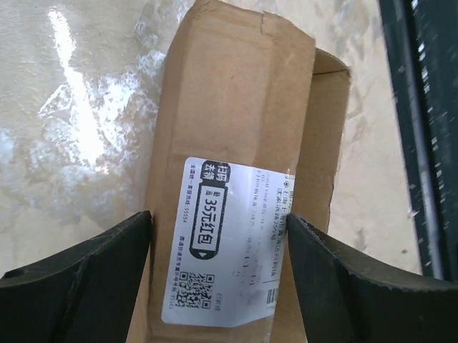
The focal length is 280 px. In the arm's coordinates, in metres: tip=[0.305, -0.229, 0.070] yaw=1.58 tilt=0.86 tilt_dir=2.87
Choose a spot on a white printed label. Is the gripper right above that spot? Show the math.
White printed label: pixel (234, 206)
Going straight down, the gripper lands at: (218, 219)
Offset right in the picture: about 0.002 m
Offset up in the picture: about 0.009 m
Picture right, in the arm's axes = (cos(yaw), sin(yaw)) = (cos(1.58), sin(1.58)) = (-0.009, 1.000)
Picture up, in the arm's axes = (-sin(yaw), cos(yaw)) = (-1.000, -0.009)
Move = offset right * picture right + offset up * picture up = 0.002 * (-0.009, 1.000) + 0.009 * (-1.000, -0.009) = (-0.009, 0.002) m
Target = tip + move = (0.305, -0.229) + (-0.009, 0.002) = (0.296, -0.227) m
Length of the move = sqrt((-0.009)^2 + 0.002^2) = 0.009 m
Lined up (within 0.02 m)? 0.009 < 0.02, so yes
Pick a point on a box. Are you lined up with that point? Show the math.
Box: pixel (242, 68)
Going straight down, the gripper lands at: (218, 219)
Offset right in the picture: about 0.006 m
Offset up in the picture: about 0.073 m
Picture right, in the arm's axes = (cos(yaw), sin(yaw)) = (cos(1.58), sin(1.58)) = (-0.009, 1.000)
Picture up, in the arm's axes = (-sin(yaw), cos(yaw)) = (-1.000, -0.009)
Move = offset right * picture right + offset up * picture up = 0.006 * (-0.009, 1.000) + 0.073 * (-1.000, -0.009) = (-0.073, 0.005) m
Target = tip + move = (0.305, -0.229) + (-0.073, 0.005) = (0.232, -0.224) m
Length of the move = sqrt((-0.073)^2 + 0.005^2) = 0.073 m
Lined up (within 0.02 m)? 0.073 >= 0.02, so no
